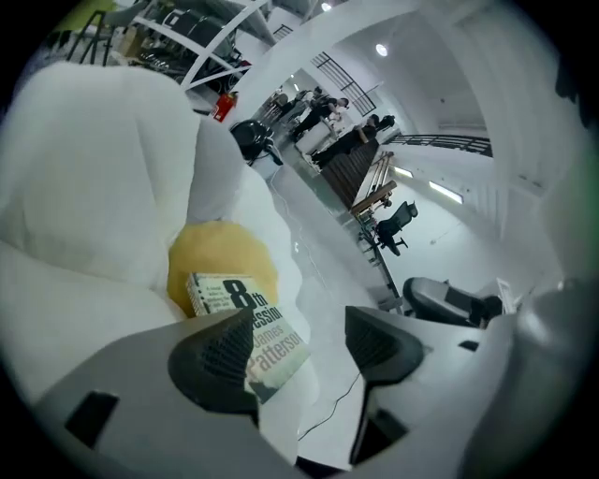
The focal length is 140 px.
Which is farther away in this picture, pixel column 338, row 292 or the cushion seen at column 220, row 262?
pixel column 338, row 292
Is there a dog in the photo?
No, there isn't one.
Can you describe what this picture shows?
A tilted fisheye view shows a gripper's two jaws near a paperback on a puffy white seat, with people and office chairs in a bright room behind.
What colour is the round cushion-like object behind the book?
It is yellow.
